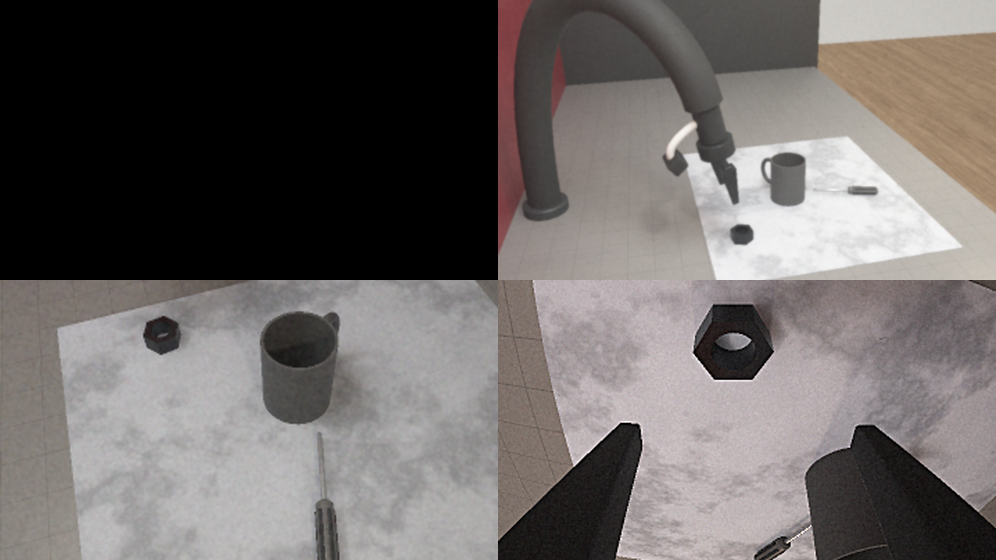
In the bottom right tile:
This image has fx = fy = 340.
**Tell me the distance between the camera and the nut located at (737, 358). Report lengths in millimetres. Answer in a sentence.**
From the viewpoint of this photo, the nut located at (737, 358) is 199 millimeters away.

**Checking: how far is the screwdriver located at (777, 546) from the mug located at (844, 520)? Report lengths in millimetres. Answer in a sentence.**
The mug located at (844, 520) lies at a distance from the screwdriver located at (777, 546) of about 168 millimeters.

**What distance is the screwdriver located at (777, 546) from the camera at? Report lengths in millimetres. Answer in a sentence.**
The distance between the lens and the screwdriver located at (777, 546) is 385 millimeters.

